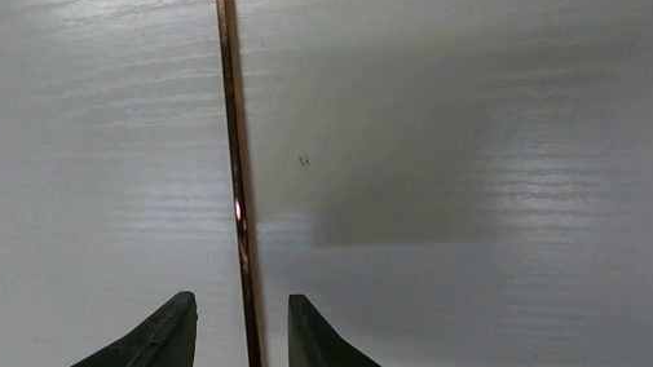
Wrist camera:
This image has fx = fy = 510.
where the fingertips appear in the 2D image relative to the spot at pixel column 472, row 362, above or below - Above.
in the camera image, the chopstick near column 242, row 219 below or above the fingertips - Above.
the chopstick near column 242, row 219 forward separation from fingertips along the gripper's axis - 0.029 meters.
